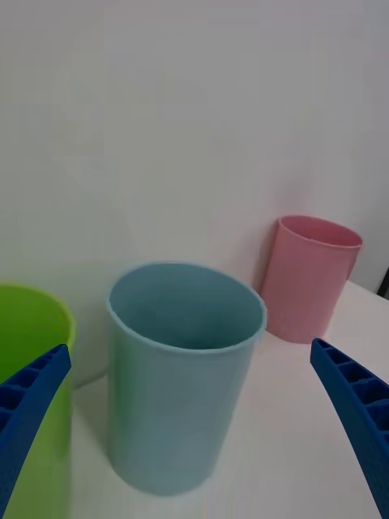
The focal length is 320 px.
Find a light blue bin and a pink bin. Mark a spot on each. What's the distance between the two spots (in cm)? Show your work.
Light blue bin: at (178, 388), depth ≈ 28.0 cm
Pink bin: at (313, 276), depth ≈ 58.4 cm
Gap across the image ≈ 24.8 cm
Depth gap = 58.4 − 28.0 = 30.4 cm
Distance = √(gap across the image² + depth gap²) = √(24.8² + 30.4²) = 39.2 cm
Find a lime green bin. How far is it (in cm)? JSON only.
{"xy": [33, 340], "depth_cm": 32.6}
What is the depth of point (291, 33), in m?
0.472
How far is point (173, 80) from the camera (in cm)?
38.0
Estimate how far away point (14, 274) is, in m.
0.354
